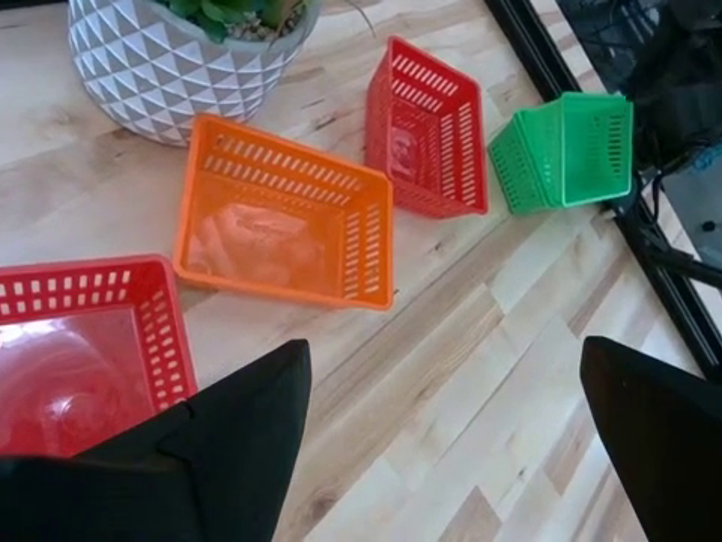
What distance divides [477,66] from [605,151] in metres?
0.195

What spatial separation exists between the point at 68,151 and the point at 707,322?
2.792 ft

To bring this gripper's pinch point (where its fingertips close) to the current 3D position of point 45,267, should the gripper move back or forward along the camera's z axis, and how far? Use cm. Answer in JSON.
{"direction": "forward", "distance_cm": 15.1}

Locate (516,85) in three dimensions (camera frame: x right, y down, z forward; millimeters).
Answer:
(213, -253, 649)

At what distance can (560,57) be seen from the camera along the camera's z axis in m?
0.703

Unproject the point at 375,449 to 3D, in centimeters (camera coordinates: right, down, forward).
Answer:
(1.2, 14.3, 38.8)

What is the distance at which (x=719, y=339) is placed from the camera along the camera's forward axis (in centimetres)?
72.5

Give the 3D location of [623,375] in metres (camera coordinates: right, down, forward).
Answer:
(0.048, 0.019, 0.085)

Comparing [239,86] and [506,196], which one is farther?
[506,196]

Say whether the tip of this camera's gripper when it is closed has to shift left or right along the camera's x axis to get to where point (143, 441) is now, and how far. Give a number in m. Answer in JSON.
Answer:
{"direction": "left", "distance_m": 0.047}

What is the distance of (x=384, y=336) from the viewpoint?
16.66 inches

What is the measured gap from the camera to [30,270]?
10.03 inches

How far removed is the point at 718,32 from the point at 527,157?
0.203 m

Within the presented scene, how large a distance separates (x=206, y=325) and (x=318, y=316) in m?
0.087

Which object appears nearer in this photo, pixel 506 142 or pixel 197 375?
pixel 197 375

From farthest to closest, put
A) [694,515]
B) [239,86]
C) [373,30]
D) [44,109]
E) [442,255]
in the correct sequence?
[373,30] → [442,255] → [44,109] → [239,86] → [694,515]

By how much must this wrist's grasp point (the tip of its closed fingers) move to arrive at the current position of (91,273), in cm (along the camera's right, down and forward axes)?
(-16.5, -1.9, 16.9)

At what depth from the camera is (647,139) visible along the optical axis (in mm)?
627

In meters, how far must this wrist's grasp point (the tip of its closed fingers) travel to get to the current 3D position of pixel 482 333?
0.393

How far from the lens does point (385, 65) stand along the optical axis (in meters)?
0.446

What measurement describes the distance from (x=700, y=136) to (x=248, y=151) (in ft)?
1.752

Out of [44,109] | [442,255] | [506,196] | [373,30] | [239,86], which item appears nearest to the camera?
[239,86]

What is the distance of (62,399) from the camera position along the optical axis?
0.293 meters

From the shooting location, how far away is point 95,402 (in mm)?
300

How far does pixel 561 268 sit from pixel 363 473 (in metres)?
0.362

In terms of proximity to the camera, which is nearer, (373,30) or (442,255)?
(442,255)

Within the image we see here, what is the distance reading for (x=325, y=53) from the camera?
1.570 ft
